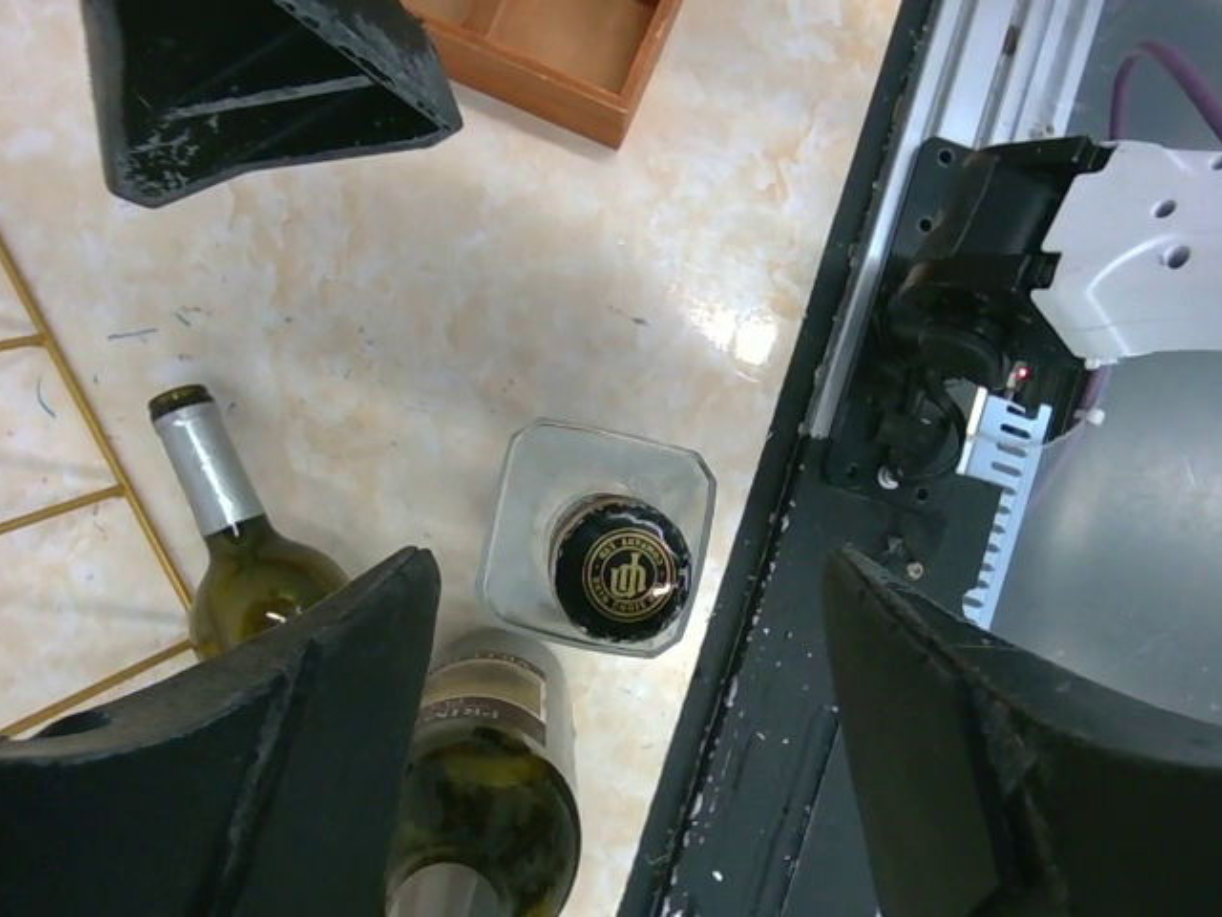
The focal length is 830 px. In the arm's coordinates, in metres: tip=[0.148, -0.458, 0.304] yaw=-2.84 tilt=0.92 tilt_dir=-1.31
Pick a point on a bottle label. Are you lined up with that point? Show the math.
Bottle label: pixel (485, 686)
Where the gripper would land if it went straight down: (622, 560)
Error right in the image ≈ -0.043 m
Error up in the image ≈ -0.057 m
Image right, in the arm's axes = (cos(yaw), sin(yaw)) = (cos(-2.84), sin(-2.84)) = (-0.955, -0.297)
Image up, in the arm's axes = (-sin(yaw), cos(yaw)) = (0.297, -0.955)
Move = error right × image right + error up × image up = -0.043 × (-0.955, -0.297) + (-0.057) × (0.297, -0.955) = (0.024, 0.067) m
New position = tip + move = (0.148, -0.458) + (0.024, 0.067) = (0.172, -0.391) m
Length of the move = √(0.024² + 0.067²) = 0.071 m
Lined up (within 0.02 m)? 0.071 ≥ 0.02, so no
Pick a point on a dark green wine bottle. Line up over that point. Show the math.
Dark green wine bottle: pixel (266, 577)
Where the gripper would land if it went straight down: (622, 560)
Error right in the image ≈ -0.149 m
Error up in the image ≈ -0.023 m
Image right, in the arm's axes = (cos(yaw), sin(yaw)) = (cos(-2.84), sin(-2.84)) = (-0.955, -0.297)
Image up, in the arm's axes = (-sin(yaw), cos(yaw)) = (0.297, -0.955)
Move = error right × image right + error up × image up = -0.149 × (-0.955, -0.297) + (-0.023) × (0.297, -0.955) = (0.135, 0.066) m
New position = tip + move = (0.148, -0.458) + (0.135, 0.066) = (0.283, -0.392) m
Length of the move = √(0.135² + 0.066²) = 0.150 m
Already lined up (within 0.02 m)? 0.150 ≥ 0.02, so no
